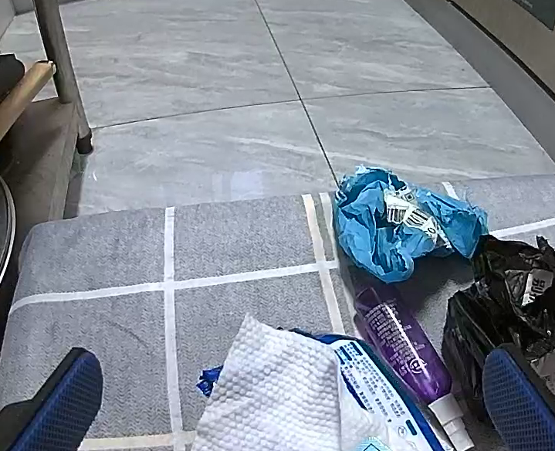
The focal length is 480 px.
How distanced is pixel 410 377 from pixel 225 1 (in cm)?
125.6

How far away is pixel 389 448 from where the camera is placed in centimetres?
23.2

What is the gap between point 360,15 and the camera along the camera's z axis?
1200 mm

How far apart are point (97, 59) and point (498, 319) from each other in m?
1.08

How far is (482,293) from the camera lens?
0.25m

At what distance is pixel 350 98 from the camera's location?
92.0cm

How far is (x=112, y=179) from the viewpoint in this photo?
76.0cm

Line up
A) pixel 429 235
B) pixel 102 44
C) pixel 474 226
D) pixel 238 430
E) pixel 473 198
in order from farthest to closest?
pixel 102 44 → pixel 473 198 → pixel 474 226 → pixel 429 235 → pixel 238 430

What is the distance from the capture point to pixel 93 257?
1.178 feet

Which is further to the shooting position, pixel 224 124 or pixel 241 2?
pixel 241 2

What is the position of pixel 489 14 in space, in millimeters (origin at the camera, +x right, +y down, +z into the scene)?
(464, -465, 898)

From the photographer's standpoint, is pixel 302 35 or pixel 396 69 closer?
pixel 396 69

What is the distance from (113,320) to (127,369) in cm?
4.2

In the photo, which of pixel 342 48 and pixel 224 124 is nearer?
pixel 224 124

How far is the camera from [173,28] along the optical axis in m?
1.14

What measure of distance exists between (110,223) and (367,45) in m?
0.89

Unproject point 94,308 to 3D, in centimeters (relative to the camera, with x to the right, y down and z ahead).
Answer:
(-13.5, 6.1, 32.9)

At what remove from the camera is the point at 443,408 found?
26.0 cm

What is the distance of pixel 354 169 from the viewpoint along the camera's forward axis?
77.8 cm

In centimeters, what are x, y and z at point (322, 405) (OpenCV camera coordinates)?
(2.4, 9.7, 24.4)

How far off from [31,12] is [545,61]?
1.48 m

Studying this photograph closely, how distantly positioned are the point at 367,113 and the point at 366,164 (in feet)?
0.51

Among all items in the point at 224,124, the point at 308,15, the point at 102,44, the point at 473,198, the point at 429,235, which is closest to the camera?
the point at 429,235
